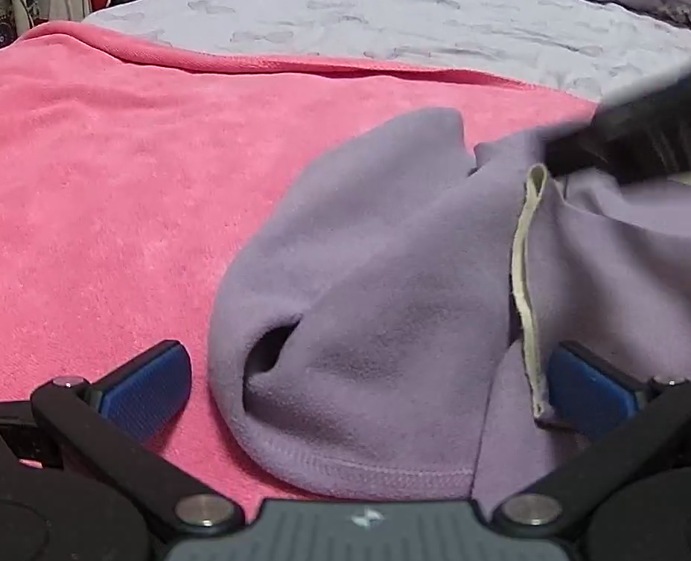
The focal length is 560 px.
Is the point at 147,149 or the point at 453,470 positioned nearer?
the point at 453,470

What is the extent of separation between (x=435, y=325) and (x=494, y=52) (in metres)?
0.40

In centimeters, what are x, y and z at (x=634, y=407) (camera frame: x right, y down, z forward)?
(5.4, 2.5, 9.3)

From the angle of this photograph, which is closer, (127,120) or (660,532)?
(660,532)

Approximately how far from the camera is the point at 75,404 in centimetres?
8.7

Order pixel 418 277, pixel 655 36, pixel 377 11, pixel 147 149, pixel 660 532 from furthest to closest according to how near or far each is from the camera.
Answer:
pixel 655 36, pixel 377 11, pixel 147 149, pixel 418 277, pixel 660 532

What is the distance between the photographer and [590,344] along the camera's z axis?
145mm

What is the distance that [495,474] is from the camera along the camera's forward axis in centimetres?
12.3

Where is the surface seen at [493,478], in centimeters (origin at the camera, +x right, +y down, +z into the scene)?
(3.4, 4.8, 12.3)

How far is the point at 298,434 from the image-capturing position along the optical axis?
13.2 cm

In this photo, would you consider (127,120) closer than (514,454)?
No

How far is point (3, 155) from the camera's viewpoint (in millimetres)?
247

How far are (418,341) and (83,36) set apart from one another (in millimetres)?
381

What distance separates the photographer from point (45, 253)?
192 mm

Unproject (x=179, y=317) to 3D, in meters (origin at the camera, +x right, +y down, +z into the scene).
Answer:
(-0.054, 0.013, 0.175)

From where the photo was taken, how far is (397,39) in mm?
469

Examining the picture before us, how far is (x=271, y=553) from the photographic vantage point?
2.21 inches

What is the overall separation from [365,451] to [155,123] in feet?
0.75

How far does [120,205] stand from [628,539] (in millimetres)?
221

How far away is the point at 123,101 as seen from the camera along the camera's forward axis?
0.30 metres

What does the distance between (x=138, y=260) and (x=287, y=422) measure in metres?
0.10

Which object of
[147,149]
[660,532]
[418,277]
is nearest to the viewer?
[660,532]

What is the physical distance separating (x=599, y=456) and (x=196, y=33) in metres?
0.47
